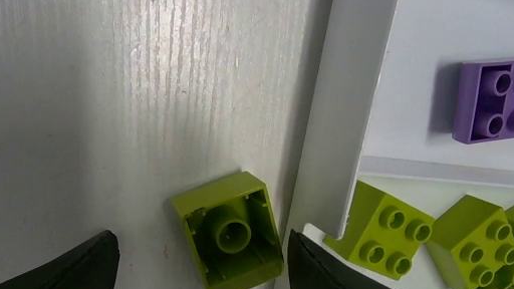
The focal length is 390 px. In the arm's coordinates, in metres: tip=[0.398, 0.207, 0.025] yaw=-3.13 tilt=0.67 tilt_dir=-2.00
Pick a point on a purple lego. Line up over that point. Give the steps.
Purple lego: pixel (497, 104)
Where the gripper would land: (201, 240)
Offset right in the image ≈ 0.120 m
Offset up in the image ≈ 0.050 m
Image right, in the arm's axes = (cos(yaw), sin(yaw)) = (cos(-3.13), sin(-3.13)) = (-1.000, -0.012)
Image up, in the arm's axes = (-sin(yaw), cos(yaw)) = (0.012, -1.000)
Move = offset right * image right + offset up * image up = 0.120 * (-1.000, -0.012) + 0.050 * (0.012, -1.000) = (-0.119, -0.051) m
Target = tip + move = (0.398, 0.207) + (-0.119, -0.051) = (0.279, 0.156) m
Length of the move = sqrt((-0.119)^2 + (-0.051)^2) = 0.129 m
Lined up already (within 0.02 m)? 0.129 >= 0.02, so no
